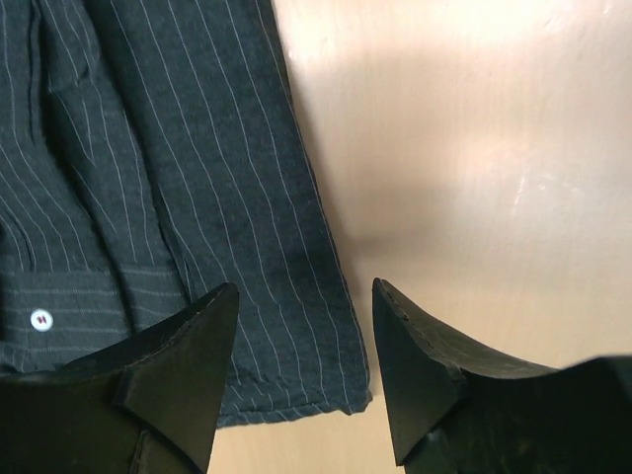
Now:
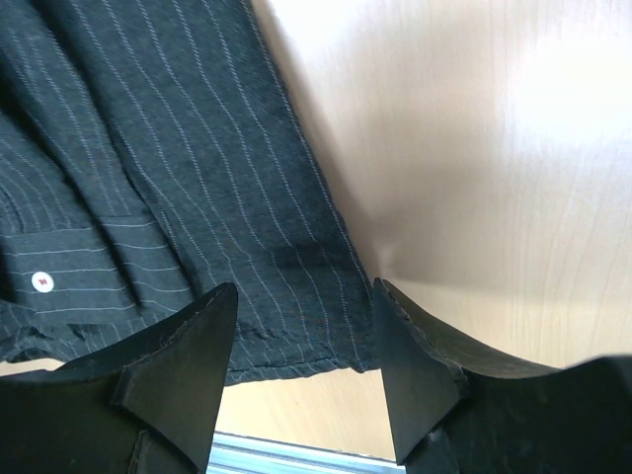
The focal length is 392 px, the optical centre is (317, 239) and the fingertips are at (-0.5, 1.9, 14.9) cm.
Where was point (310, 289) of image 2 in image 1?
[310, 338]
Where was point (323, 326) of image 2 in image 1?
[317, 372]
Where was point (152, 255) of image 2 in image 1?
[167, 301]
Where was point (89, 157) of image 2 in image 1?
[125, 211]
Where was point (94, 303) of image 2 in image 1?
[92, 344]
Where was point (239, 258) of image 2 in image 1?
[248, 308]
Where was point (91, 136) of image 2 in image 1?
[133, 194]
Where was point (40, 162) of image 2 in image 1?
[76, 211]
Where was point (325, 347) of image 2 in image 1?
[317, 391]
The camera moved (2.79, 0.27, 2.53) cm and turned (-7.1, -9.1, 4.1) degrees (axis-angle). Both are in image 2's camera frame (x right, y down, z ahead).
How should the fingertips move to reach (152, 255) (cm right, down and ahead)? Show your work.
Same point in image 1: (167, 301)
Lens distortion: small
Without the rotation = (167, 301) rotated by (7.1, 9.1, -4.1) degrees = (239, 258)
Shift in x = 239 - 152 = 87 px
Pixels from centre = 239 - 317 = -78 px
Depth = (focal length · move right - pixels from centre · move ahead) / shift = (392 · 2.79 - (-78) · 2.53) / 87 = (1093.68 - (-197.34)) / 87 = 1291.02 / 87 = 14.8 cm
Right of the camera = (x - centre x) · depth / focal length = (152 - 317) · 14.8 / 392 = -6.2 cm
Down from the camera = (y - centre y) · depth / focal length = (255 - 239) · 14.8 / 392 = 0.6 cm
From the fingertips = (right, down, depth) - fingertips = (-6.2, 0.6, 14.8) - (-0.5, 1.9, 14.9) = (-5.7, -1.3, -0.1) cm
Is that point where the fingertips would close? no
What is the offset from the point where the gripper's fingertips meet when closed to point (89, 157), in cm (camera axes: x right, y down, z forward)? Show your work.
Same point in image 1: (125, 211)
Lens distortion: small
Without the rotation = (125, 211) rotated by (7.1, 9.1, -4.1) degrees = (192, 176)
Shift in x = 192 - 89 = 103 px
Pixels from centre = 192 - 317 = -125 px
Depth = (focal length · move right - pixels from centre · move ahead) / shift = (392 · 2.79 - (-125) · 2.53) / 103 = (1093.68 - (-316.25)) / 103 = 1409.93 / 103 = 13.7 cm
Right of the camera = (x - centre x) · depth / focal length = (89 - 317) · 13.7 / 392 = -8.0 cm
Down from the camera = (y - centre y) · depth / focal length = (157 - 239) · 13.7 / 392 = -2.9 cm
From the fingertips = (right, down, depth) - fingertips = (-8.0, -2.9, 13.7) - (-0.5, 1.9, 14.9) = (-7.5, -4.8, -1.2) cm
Is that point where the fingertips would close? no
